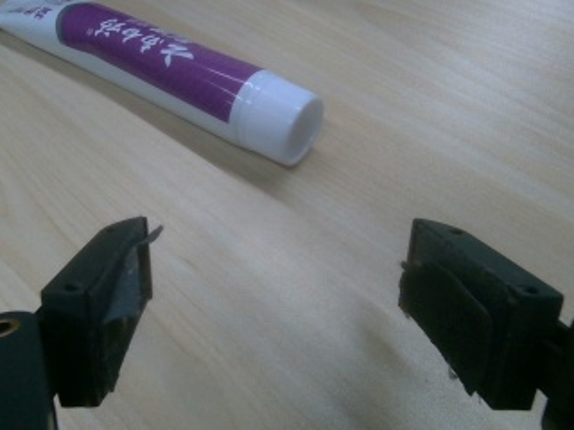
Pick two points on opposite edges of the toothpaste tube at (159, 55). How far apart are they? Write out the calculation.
Real size ≈ 2.8 cm
Edge pixels: (140, 95), (171, 32)
Apparent size = √((171 − 140)² + (95 − 32)²) = 70 px
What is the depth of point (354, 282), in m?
0.129
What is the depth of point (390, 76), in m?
0.176
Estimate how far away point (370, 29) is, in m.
0.194
